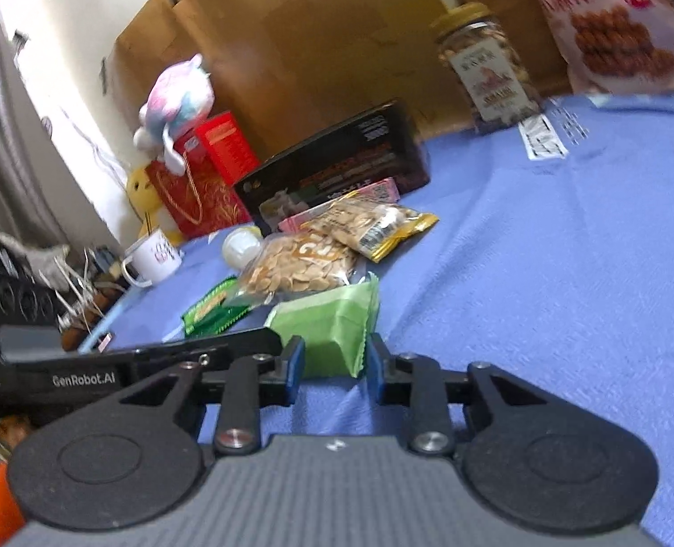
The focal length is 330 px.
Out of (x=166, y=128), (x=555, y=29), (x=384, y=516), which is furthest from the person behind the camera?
(x=166, y=128)

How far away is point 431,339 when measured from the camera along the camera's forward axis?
14.7 cm

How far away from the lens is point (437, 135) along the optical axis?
0.463 meters

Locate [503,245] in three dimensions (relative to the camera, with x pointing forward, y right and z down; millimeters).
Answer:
(166, 92, -15)

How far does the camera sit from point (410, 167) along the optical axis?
29.9 centimetres

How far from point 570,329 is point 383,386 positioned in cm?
8.3

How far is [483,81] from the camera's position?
0.310 meters

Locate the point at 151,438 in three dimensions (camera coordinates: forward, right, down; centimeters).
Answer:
(5.0, -3.5, 3.1)

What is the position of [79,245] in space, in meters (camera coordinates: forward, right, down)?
(0.867, -0.868, -0.089)

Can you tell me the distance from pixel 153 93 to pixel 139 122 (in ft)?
0.899

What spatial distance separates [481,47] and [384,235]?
27.0 cm

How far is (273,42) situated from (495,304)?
0.536 meters

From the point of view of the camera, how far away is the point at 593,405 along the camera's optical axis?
8.3 centimetres

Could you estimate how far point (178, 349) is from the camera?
0.136 meters

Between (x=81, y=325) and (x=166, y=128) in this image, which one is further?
(x=81, y=325)

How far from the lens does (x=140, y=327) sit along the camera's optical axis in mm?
408

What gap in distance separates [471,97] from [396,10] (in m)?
0.187

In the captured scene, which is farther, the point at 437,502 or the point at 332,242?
the point at 332,242

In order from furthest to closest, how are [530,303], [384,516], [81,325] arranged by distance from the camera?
[81,325]
[530,303]
[384,516]

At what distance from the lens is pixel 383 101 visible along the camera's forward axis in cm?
47.2

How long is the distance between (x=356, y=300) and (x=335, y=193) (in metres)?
0.198

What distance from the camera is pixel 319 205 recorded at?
321mm

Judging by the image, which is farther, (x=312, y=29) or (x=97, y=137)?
(x=97, y=137)
